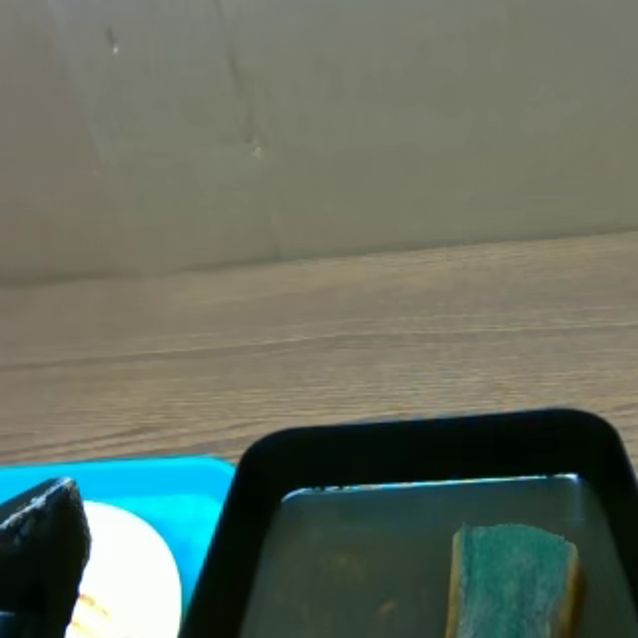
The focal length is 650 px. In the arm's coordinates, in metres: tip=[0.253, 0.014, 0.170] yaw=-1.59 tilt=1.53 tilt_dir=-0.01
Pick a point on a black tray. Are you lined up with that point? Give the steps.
Black tray: at (355, 495)
Where the gripper would land if it went straight down: below the picture
Offset right in the picture ≈ -0.044 m
Offset up in the picture ≈ 0.186 m
Picture right, in the arm's axes = (cos(yaw), sin(yaw)) = (cos(-1.59), sin(-1.59)) = (-0.019, -1.000)
Picture up, in the arm's axes = (-sin(yaw), cos(yaw)) = (1.000, -0.019)
Move = offset right × picture right + offset up × picture up = -0.044 × (-0.019, -1.000) + 0.186 × (1.000, -0.019) = (0.187, 0.040) m
Goal = tip + move = (0.253, 0.014) + (0.187, 0.040) = (0.440, 0.054) m
Distance to move = √(0.187² + 0.040²) = 0.191 m
Lined up (within 0.02 m)? 0.191 ≥ 0.02, so no
